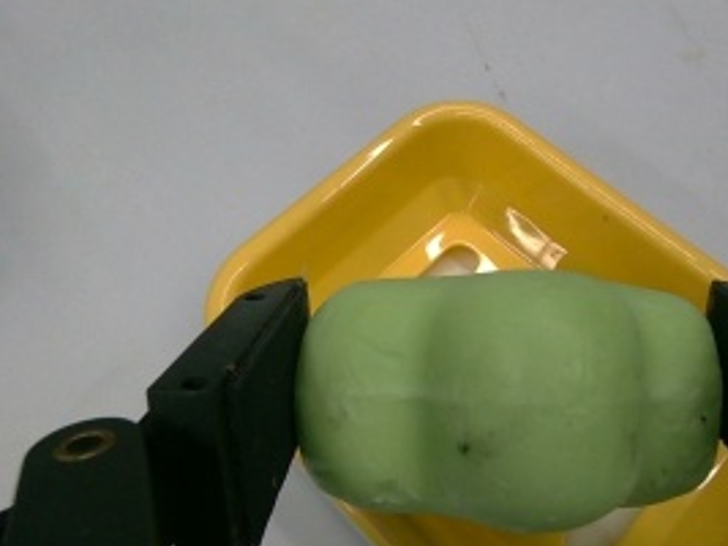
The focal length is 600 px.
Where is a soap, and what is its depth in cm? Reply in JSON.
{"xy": [508, 391], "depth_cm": 6.9}
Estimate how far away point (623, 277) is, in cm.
14.7
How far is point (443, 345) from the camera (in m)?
0.07
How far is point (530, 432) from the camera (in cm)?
6.8
